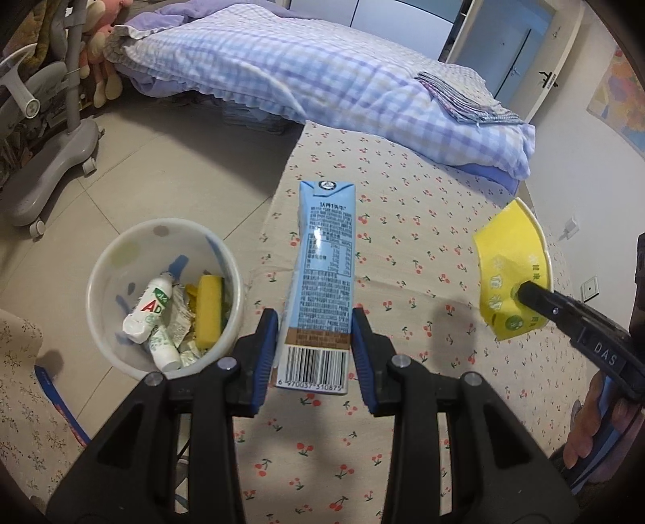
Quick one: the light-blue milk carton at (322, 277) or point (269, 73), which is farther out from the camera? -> Point (269, 73).
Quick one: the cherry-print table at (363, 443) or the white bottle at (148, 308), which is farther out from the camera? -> The white bottle.
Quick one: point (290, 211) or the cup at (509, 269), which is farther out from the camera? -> Point (290, 211).
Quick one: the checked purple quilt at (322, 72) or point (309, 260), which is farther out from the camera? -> The checked purple quilt at (322, 72).
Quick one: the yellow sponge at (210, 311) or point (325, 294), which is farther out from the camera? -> The yellow sponge at (210, 311).
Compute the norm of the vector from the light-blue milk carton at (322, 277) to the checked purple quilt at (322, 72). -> 54.9 centimetres.
